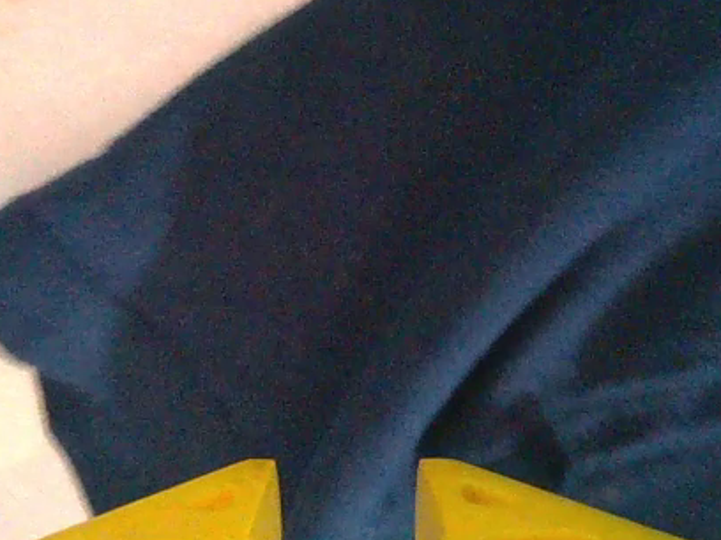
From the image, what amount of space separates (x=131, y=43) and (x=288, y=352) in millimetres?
72

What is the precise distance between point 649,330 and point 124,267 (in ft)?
0.350

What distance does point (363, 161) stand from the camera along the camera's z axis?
132mm

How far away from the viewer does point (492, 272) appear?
0.423ft

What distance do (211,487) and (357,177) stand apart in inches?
2.72

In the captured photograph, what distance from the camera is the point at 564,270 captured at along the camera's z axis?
0.419 ft

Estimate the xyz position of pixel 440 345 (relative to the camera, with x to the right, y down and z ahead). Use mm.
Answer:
(15, 14, 131)

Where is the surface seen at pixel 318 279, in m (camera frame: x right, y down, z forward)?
(-0.009, 0.002, 0.141)

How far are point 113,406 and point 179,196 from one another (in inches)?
2.15

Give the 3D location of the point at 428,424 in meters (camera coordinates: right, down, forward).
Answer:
(0.013, 0.030, 0.139)

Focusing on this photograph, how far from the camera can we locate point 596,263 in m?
0.127

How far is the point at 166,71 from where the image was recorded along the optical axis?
0.138 m

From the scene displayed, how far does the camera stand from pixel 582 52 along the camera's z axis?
118 millimetres

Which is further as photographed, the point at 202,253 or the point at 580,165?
the point at 202,253

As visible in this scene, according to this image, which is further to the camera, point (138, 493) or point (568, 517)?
point (138, 493)

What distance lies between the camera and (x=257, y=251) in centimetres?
14.3

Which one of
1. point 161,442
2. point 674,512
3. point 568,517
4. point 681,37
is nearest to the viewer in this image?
point 568,517

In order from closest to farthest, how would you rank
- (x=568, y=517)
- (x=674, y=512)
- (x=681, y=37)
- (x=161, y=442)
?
1. (x=568, y=517)
2. (x=681, y=37)
3. (x=674, y=512)
4. (x=161, y=442)

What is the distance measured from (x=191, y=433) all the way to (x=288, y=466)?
0.96 inches

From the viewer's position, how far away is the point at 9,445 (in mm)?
178

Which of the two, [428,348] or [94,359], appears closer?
[428,348]

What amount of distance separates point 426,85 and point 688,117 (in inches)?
1.74

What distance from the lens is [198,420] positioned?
0.520ft
